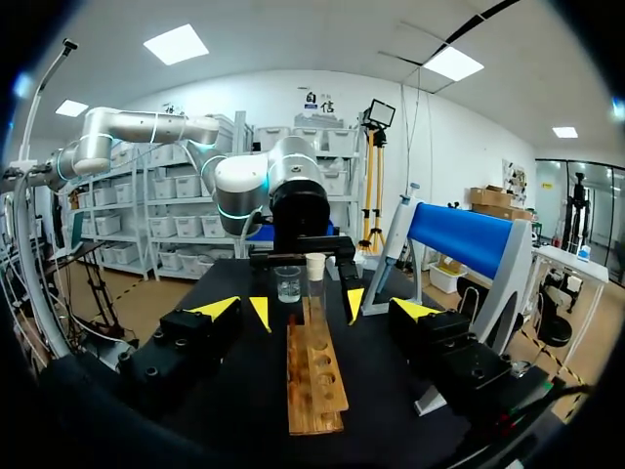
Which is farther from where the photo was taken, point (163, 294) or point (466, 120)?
point (466, 120)

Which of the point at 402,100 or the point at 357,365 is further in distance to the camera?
the point at 402,100

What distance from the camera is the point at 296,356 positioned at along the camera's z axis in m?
0.292

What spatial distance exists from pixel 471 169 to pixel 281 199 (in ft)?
11.959

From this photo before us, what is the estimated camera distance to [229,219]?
15.48 inches

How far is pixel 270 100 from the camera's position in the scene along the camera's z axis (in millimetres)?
2147

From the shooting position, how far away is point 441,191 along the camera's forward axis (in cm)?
261.2

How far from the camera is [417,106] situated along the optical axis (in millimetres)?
2319

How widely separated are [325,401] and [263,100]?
107.73 inches

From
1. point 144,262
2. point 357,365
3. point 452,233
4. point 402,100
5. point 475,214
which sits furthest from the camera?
point 402,100

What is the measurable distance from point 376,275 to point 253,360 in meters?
0.310

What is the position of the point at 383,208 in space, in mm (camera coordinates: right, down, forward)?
(858, -254, 2552)

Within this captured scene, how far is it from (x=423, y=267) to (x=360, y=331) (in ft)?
8.590

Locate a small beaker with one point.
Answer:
(288, 284)

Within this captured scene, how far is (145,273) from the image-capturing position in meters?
1.863

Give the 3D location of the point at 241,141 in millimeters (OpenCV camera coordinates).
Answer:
(-705, -819, 1727)

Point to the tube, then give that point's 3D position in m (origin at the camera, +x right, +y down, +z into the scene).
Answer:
(315, 277), at (-0.001, 0.053, 0.216)

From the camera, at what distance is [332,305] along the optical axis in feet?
1.620

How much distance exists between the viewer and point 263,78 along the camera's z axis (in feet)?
6.791
